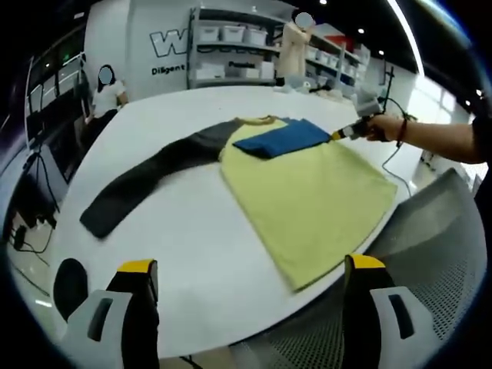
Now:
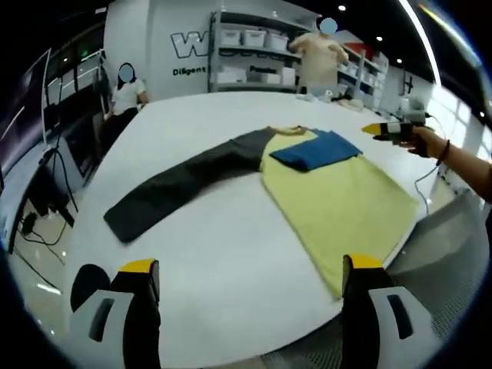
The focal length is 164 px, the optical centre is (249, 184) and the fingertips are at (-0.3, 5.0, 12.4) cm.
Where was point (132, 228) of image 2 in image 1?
[107, 223]
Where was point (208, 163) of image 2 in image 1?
[170, 154]
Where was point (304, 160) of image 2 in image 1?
[268, 147]
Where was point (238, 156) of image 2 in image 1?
[198, 146]
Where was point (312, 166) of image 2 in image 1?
[276, 153]
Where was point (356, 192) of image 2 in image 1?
[324, 177]
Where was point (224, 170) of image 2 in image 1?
[186, 160]
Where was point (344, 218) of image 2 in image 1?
[308, 204]
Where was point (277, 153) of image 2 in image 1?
[241, 142]
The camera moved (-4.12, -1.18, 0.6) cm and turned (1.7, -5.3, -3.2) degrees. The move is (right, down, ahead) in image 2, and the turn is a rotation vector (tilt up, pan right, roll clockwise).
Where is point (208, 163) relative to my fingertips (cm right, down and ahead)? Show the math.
Match in image 1: (170, 154)
Lens distortion: too large to triangulate
Depth by eye ≈ 26.3 cm
Right of the camera ≈ -6.8 cm
Down from the camera ≈ -3.4 cm
From the fingertips = (right, down, depth) − fingertips = (-6.8, -3.4, 26.3) − (-0.3, 5.0, 12.4) = (-6.5, -8.4, 13.9) cm
Would the fingertips close on that exact spot? no
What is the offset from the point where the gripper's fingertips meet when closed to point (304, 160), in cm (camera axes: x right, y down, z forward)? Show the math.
Match in image 1: (268, 147)
Lens distortion: too large to triangulate
Depth by eye ≈ 33.1 cm
Right of the camera ≈ 11.7 cm
Down from the camera ≈ -5.1 cm
From the fingertips = (right, down, depth) − fingertips = (11.7, -5.1, 33.1) − (-0.3, 5.0, 12.4) = (12.0, -10.1, 20.7) cm
Would the fingertips close on that exact spot? no
